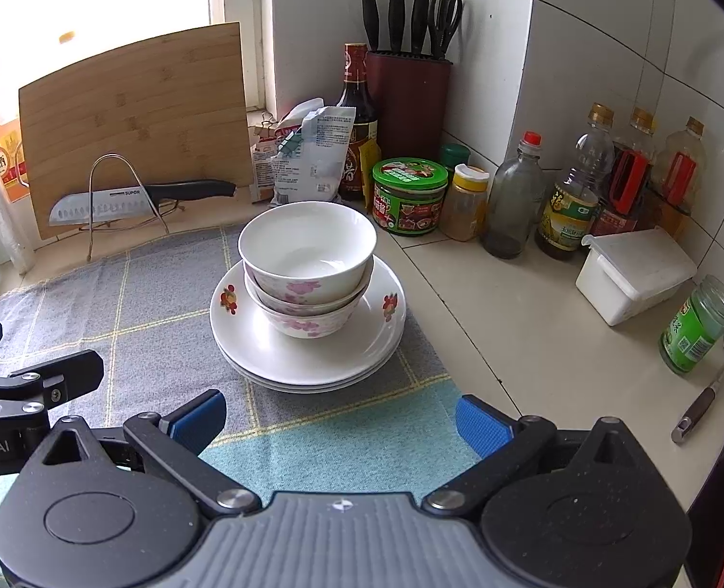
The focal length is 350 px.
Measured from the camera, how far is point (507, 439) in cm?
9.2

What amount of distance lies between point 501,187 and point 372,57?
9.91 inches

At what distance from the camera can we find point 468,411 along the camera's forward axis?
0.419 feet

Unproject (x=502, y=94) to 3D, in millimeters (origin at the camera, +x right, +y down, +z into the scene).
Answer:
(184, -260, 387)

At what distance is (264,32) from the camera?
18.07 inches

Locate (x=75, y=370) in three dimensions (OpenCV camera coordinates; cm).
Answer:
(-11.4, 2.9, 10.7)

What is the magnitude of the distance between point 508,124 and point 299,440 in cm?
43.2

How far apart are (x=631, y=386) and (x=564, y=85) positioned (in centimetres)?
38.9

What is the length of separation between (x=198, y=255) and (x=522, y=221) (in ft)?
1.373

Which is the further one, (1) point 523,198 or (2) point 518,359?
(1) point 523,198

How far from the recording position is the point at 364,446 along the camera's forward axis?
267 millimetres

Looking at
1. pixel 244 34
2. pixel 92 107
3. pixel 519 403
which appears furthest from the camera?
pixel 244 34

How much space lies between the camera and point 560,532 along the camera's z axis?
38mm

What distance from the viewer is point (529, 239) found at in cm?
50.0

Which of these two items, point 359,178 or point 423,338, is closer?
point 423,338

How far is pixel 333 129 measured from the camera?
0.450 metres

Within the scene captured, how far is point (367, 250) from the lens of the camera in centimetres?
26.2

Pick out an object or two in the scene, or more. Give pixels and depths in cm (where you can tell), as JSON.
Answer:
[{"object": "knife block", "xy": [410, 94], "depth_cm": 45.6}, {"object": "ladle handle", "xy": [696, 411]}, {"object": "white box", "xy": [633, 271], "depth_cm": 34.5}, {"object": "grey checked cloth", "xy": [139, 310], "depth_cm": 35.5}]
